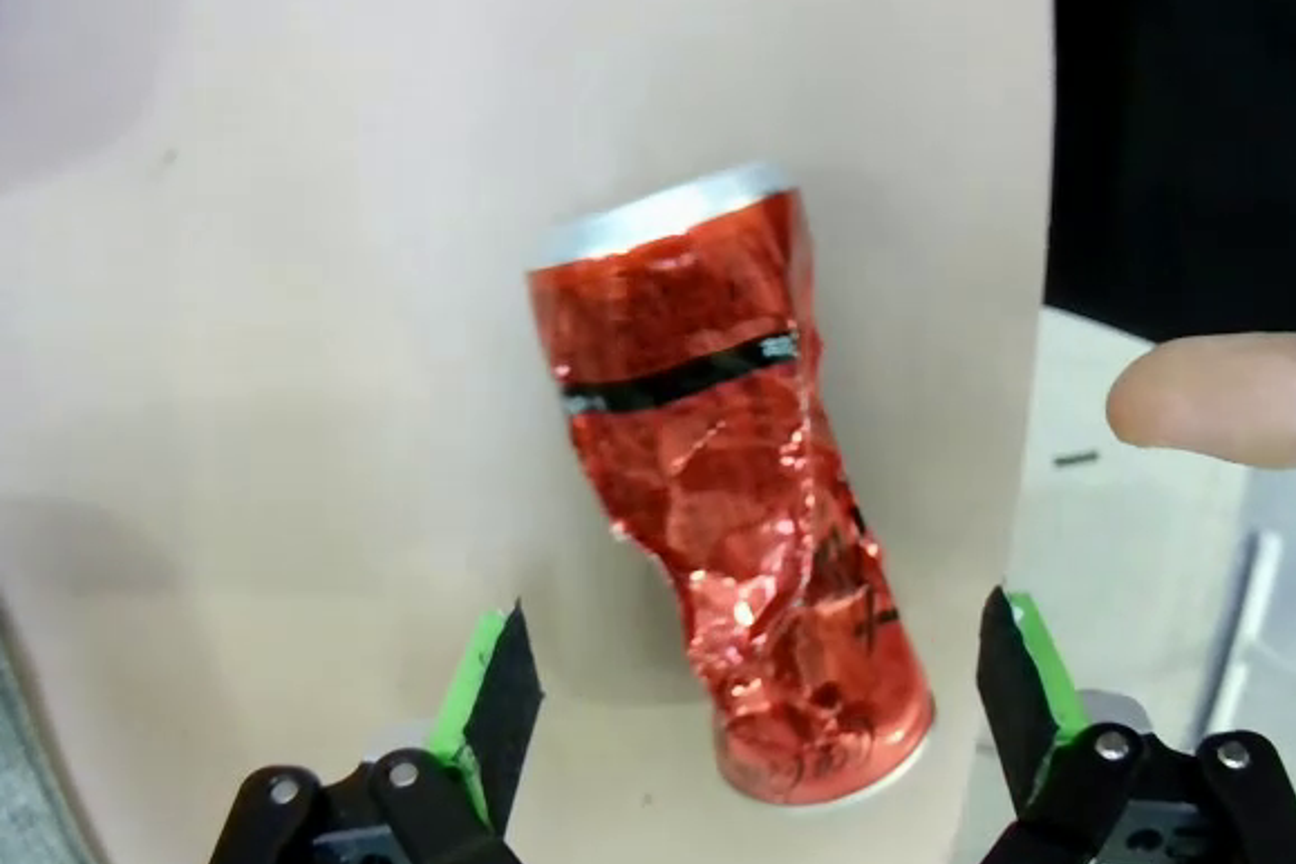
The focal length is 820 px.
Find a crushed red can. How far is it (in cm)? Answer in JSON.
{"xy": [674, 301], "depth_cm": 12.3}
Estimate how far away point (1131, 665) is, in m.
1.370
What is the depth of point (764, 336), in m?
0.127
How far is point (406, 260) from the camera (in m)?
0.162
